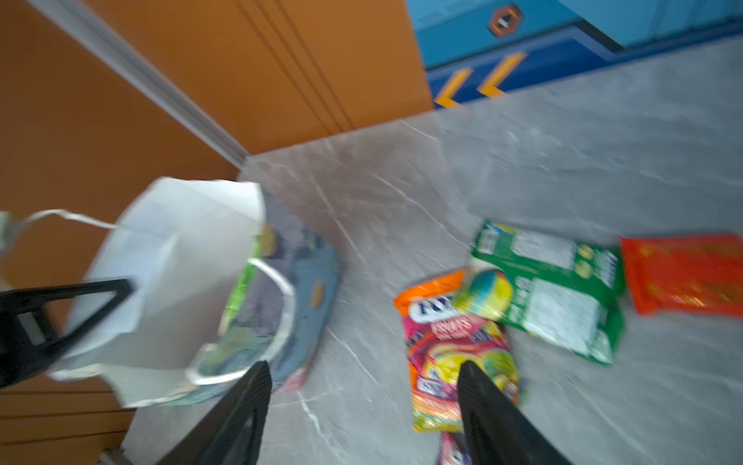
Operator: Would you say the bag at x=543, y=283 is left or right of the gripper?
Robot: Right.
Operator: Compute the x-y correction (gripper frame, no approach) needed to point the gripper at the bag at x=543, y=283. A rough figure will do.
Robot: 20 centimeters to the right, 10 centimeters down.
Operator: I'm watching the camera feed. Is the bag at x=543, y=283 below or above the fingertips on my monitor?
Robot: Above.
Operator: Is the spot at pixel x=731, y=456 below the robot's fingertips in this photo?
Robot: Yes.
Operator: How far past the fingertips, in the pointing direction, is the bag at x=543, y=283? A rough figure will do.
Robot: 18 centimeters.
